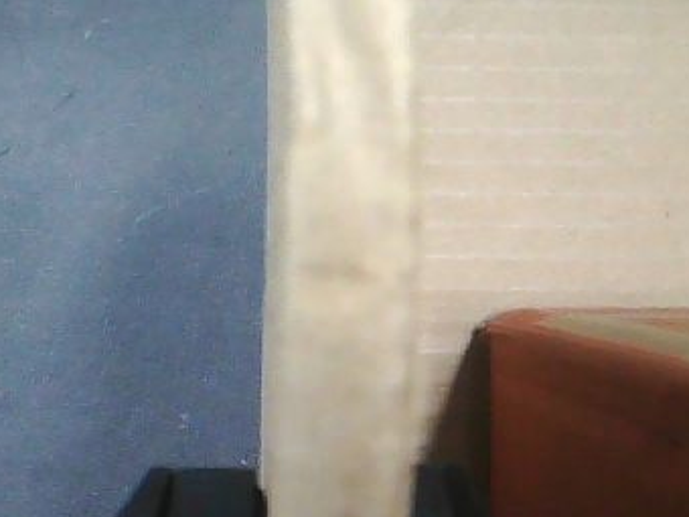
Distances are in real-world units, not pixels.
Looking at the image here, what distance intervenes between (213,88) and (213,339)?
220 millimetres

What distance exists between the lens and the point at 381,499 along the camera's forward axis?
3.34 inches

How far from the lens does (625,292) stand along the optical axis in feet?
0.857

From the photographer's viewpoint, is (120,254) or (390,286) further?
(120,254)

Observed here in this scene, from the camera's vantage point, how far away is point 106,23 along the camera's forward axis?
28.84 inches

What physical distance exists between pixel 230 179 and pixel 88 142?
0.098 m

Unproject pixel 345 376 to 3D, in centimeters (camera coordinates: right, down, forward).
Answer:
(0.0, 1.0, 8.5)

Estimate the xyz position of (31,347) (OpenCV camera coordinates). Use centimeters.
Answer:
(-17.3, 5.0, 54.9)

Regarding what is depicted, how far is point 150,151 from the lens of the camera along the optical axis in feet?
2.168

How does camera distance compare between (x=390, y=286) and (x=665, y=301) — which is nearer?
(x=390, y=286)

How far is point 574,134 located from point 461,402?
76 mm

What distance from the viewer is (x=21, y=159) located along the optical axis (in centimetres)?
64.2

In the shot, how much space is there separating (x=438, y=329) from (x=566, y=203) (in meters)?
0.048

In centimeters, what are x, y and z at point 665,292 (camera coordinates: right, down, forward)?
(8.2, 0.9, 26.3)

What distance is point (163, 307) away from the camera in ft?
1.893

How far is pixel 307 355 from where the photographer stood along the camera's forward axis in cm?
8.5

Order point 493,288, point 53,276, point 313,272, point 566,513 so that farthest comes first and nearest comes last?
point 53,276
point 493,288
point 566,513
point 313,272

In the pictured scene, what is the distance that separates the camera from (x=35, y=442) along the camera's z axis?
1.682 ft

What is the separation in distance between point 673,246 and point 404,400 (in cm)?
19.9

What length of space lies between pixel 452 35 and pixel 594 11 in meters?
0.038

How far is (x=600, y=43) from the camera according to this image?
266mm

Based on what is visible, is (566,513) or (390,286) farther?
(566,513)

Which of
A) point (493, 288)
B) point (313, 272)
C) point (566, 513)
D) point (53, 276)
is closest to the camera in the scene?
point (313, 272)
